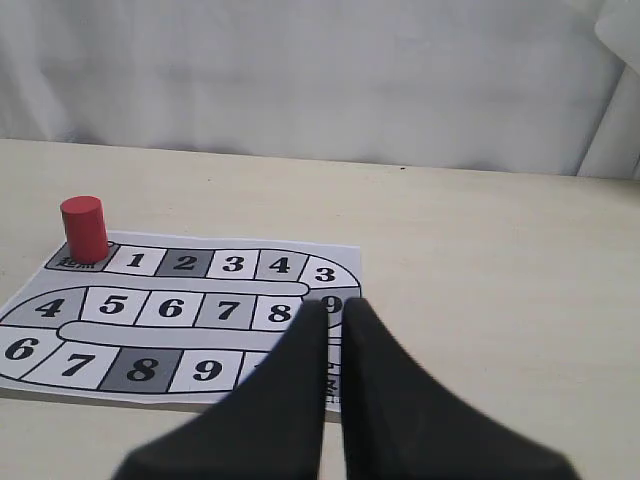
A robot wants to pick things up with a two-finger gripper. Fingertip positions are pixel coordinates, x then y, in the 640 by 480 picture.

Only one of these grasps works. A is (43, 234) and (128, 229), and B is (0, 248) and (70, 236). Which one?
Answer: A

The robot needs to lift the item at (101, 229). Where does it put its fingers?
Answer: [[52, 238], [118, 227]]

